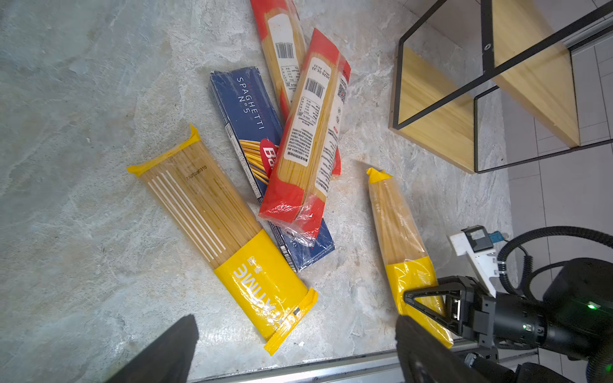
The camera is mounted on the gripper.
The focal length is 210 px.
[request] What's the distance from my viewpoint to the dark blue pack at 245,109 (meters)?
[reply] It's roughly 0.28 meters from the lens.
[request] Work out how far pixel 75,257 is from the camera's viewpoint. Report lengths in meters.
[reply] Depth: 0.22 meters.
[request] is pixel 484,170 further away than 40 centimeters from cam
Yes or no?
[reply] yes
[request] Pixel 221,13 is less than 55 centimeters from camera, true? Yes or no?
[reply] yes
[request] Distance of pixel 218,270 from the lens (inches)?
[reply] Somewhere near 10 inches.
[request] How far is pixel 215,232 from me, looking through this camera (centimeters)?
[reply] 25 centimeters or so.
